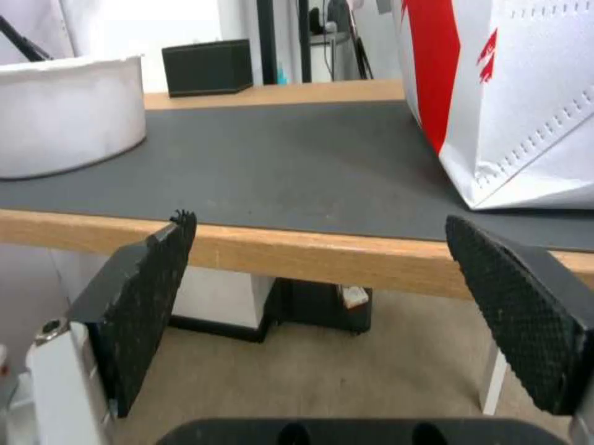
Does the spot at pixel (55,379) lie beyond 3 cm of the camera? Write 1 for yes and 0 for no.
1
What's the distance to the spot at pixel (210,326) from the camera position?
129.0 cm
How far into the scene is the spot at pixel (435,393), counting from the camera?
100.9 cm
In the actual world, the spot at pixel (469,246) is how far from the spot at pixel (547,294)?
3.5 cm
